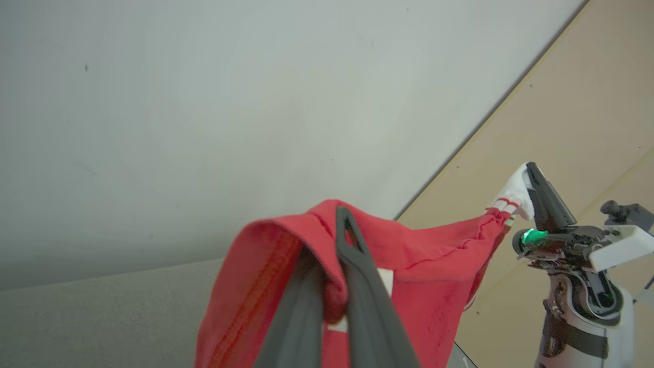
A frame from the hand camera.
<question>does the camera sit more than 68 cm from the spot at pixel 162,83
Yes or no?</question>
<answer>no</answer>
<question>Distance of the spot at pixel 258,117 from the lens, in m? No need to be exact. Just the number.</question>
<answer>0.50</answer>
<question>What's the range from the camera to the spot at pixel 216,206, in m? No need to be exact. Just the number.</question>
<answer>0.59</answer>
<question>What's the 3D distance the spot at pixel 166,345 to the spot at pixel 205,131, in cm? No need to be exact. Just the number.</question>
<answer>34</answer>
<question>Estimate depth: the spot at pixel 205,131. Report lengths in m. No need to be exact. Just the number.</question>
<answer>0.46</answer>
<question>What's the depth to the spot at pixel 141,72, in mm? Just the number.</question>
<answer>344</answer>
